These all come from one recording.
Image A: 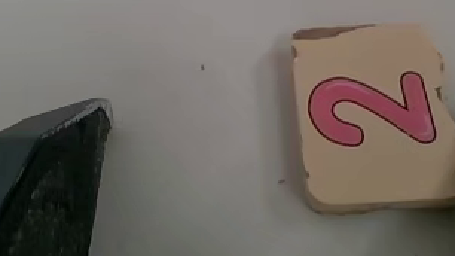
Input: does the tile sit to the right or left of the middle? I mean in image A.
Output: right
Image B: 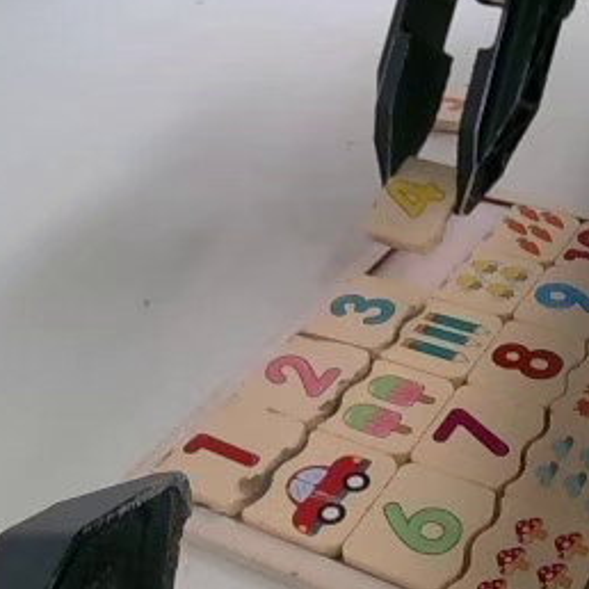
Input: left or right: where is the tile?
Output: right
